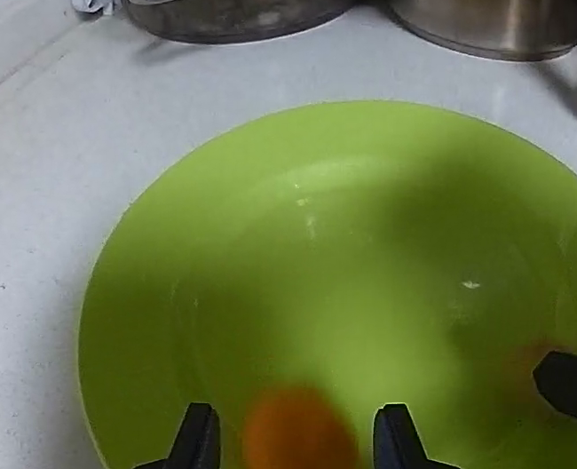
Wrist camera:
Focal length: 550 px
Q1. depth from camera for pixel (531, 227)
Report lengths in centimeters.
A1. about 21.5 centimeters

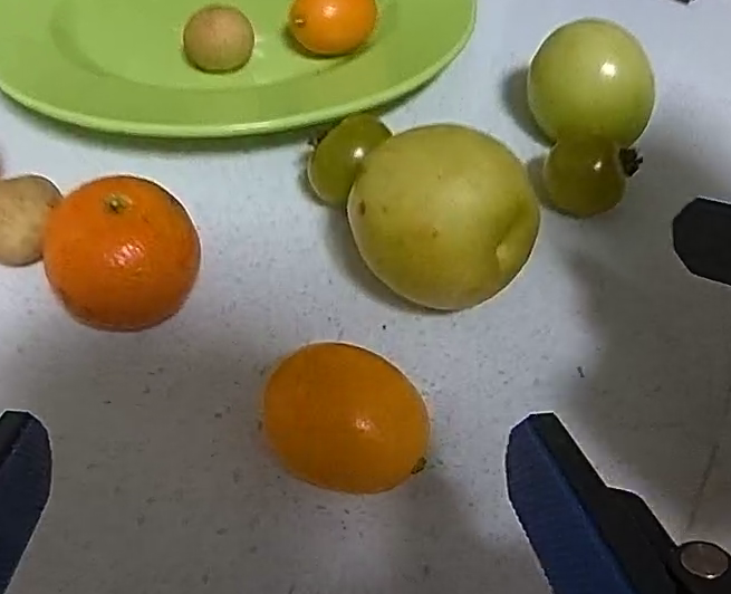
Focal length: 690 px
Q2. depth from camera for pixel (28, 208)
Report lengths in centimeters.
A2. about 17.7 centimeters

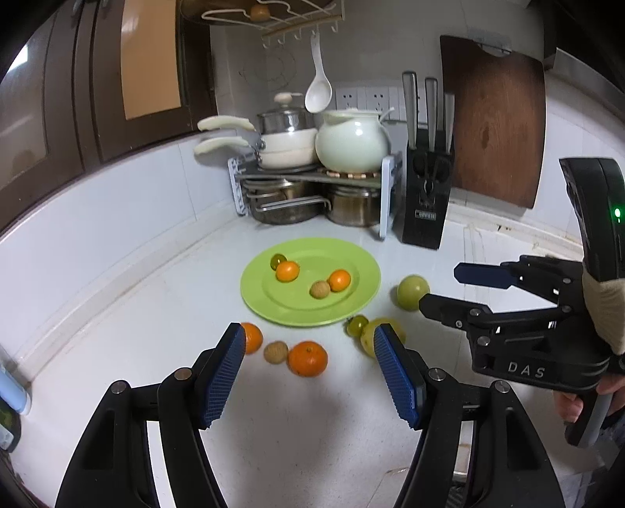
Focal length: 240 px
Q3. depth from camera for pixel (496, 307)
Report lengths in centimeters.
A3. about 29.4 centimeters

